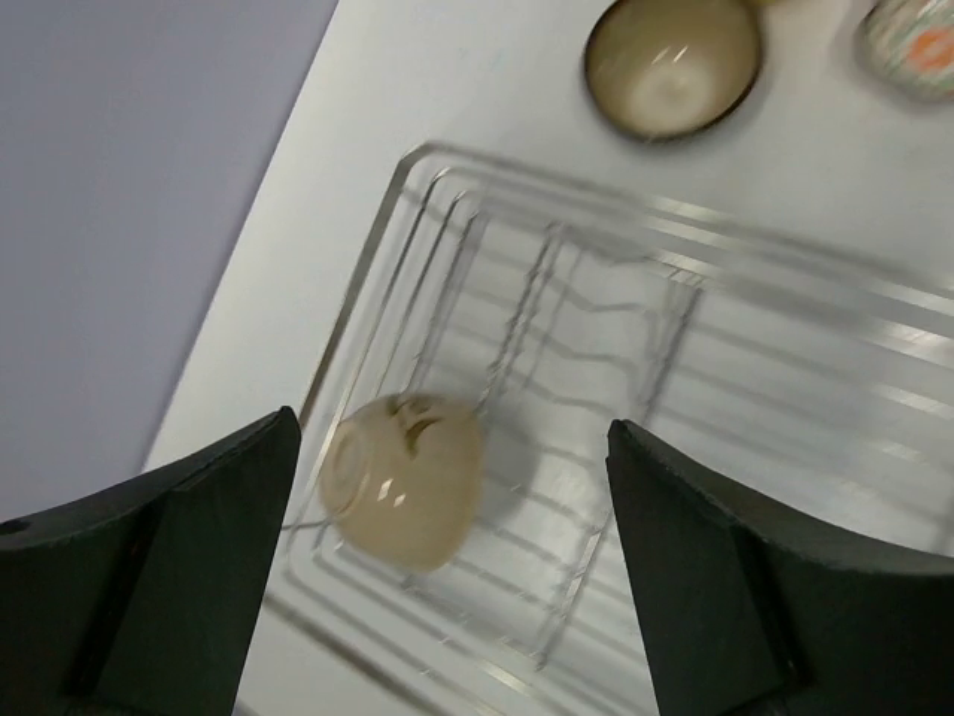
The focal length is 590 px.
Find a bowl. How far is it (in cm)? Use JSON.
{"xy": [671, 66], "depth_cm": 41.6}
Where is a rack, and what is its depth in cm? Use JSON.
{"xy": [568, 305], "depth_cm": 43.1}
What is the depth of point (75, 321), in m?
0.436
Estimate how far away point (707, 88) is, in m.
0.407
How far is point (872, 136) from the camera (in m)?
0.377
